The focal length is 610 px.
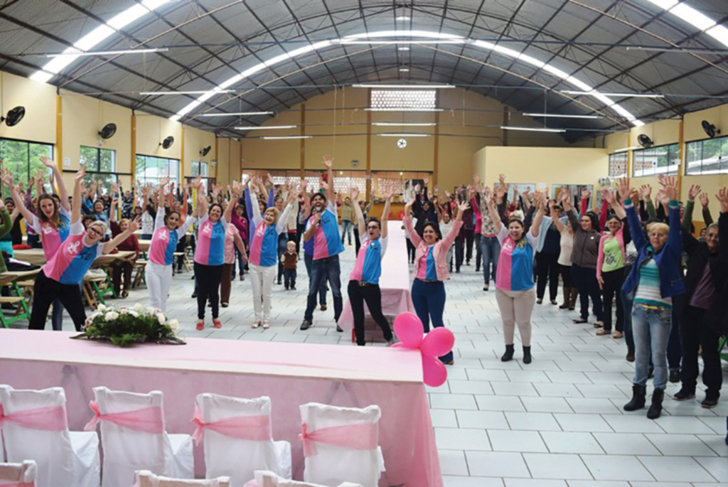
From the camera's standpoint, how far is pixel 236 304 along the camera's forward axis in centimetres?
920

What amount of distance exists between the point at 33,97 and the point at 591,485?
1592 cm

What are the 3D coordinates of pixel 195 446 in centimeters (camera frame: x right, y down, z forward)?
(-92, 111, 334)

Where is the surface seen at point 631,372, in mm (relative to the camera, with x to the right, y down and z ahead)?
(2631, 1265, 5977)

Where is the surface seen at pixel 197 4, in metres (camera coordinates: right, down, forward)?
(-4.07, -5.83, 14.85)

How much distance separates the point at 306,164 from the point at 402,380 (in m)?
28.2

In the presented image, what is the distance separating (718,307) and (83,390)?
4.20 m

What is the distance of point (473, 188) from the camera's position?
12.0m

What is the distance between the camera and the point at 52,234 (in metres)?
6.05

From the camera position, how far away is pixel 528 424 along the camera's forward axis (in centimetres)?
457

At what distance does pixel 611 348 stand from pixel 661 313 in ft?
8.02

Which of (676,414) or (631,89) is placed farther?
(631,89)

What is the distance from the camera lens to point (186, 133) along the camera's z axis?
988 inches

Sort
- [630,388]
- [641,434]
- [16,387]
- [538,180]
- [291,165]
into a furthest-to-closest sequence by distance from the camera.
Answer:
[291,165]
[538,180]
[630,388]
[641,434]
[16,387]

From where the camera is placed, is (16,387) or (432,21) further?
(432,21)

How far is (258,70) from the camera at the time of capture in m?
22.1

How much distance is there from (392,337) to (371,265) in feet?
3.18

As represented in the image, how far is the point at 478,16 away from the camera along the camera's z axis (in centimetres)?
1848

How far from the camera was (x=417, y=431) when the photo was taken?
316 centimetres

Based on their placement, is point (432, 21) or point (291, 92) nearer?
point (432, 21)

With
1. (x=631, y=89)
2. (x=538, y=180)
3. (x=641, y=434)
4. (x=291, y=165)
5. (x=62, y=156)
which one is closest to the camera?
(x=641, y=434)

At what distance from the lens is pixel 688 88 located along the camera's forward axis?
17109 millimetres

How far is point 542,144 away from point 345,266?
19.8m
